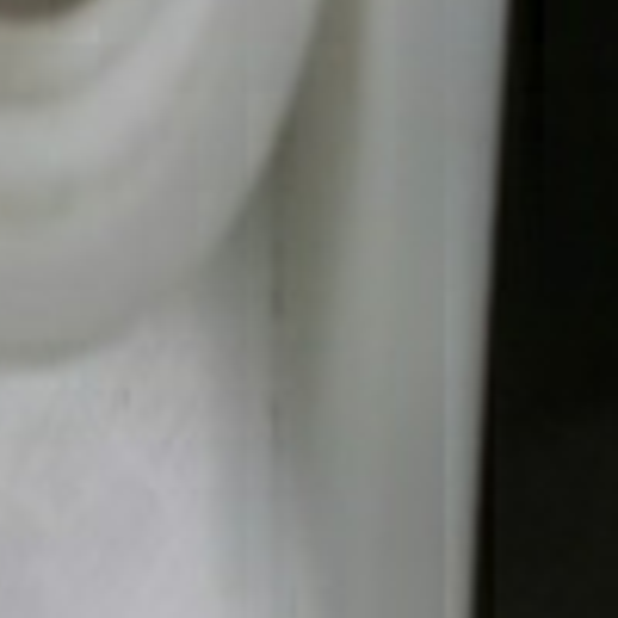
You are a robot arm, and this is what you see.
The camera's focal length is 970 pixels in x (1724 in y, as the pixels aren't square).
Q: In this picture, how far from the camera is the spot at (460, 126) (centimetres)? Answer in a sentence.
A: From where the picture was taken, the spot at (460, 126) is about 9.1 cm away.
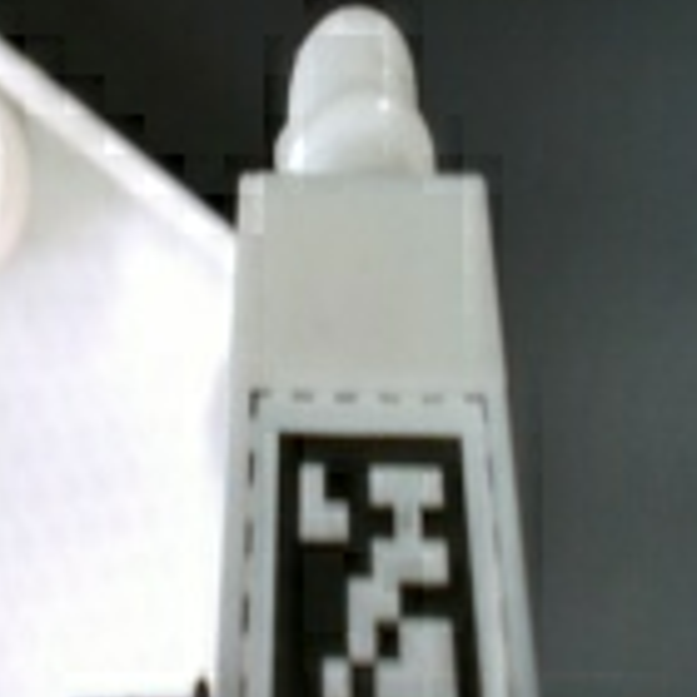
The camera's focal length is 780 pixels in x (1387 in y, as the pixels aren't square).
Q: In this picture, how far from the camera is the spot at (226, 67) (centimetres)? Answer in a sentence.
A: From where the picture was taken, the spot at (226, 67) is about 25.6 cm away.
